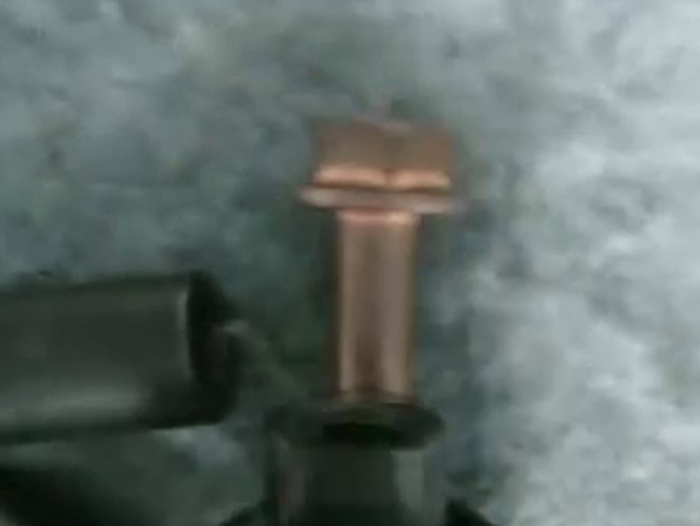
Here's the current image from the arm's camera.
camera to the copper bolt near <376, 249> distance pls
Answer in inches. 3.8
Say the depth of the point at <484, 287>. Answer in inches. 4.3
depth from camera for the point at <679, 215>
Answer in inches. 4.2
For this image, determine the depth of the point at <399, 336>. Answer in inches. 3.7
